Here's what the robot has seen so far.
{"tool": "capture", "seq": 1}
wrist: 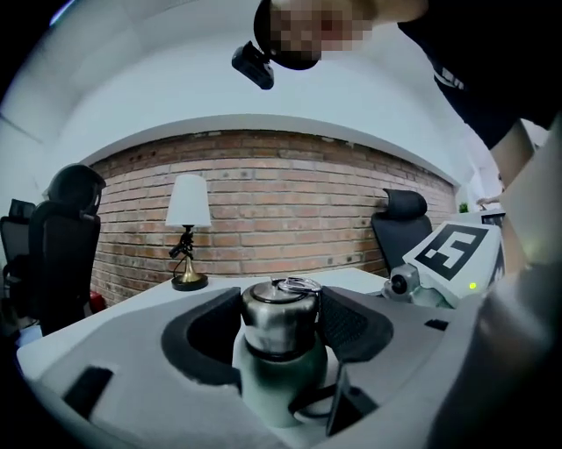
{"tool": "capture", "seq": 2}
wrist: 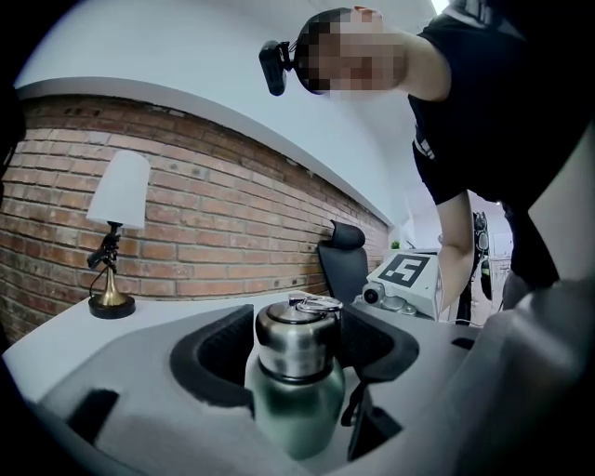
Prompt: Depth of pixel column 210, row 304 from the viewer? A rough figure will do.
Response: 37 centimeters

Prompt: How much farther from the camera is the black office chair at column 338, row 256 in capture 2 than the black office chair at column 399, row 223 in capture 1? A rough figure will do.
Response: 23 centimeters

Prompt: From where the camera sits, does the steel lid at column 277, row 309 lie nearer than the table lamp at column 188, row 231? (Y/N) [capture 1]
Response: Y

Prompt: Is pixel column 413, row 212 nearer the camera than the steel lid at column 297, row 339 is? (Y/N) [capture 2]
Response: N

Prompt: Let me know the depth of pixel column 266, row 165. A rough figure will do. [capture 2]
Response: 60 centimeters

